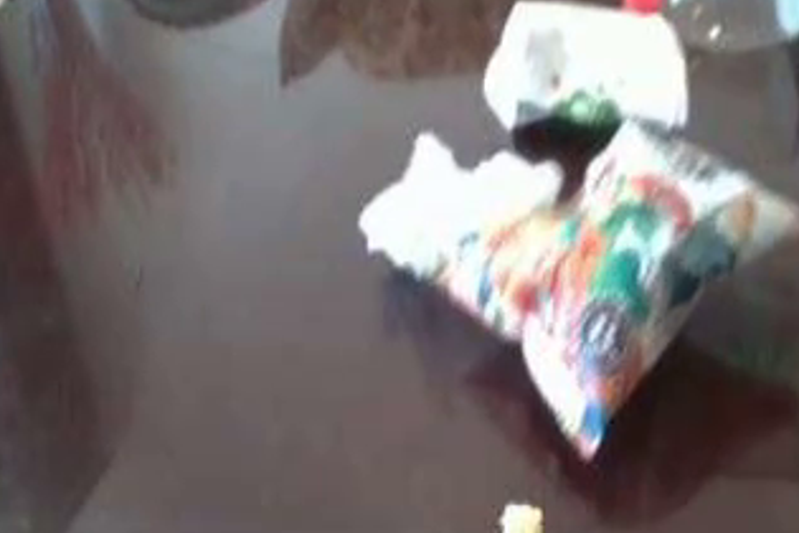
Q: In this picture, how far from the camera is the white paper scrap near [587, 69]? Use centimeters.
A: 44.6 centimeters
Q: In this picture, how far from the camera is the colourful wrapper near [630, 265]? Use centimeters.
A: 27.9 centimeters
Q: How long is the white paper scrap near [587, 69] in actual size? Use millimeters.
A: 107 millimeters
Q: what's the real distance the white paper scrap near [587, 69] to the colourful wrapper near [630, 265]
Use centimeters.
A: 18.9 centimeters
